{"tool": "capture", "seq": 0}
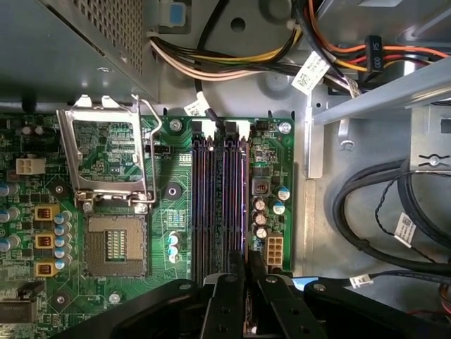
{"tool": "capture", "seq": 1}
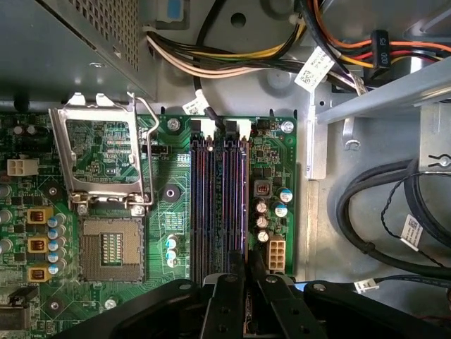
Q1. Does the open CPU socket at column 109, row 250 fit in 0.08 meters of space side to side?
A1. Yes

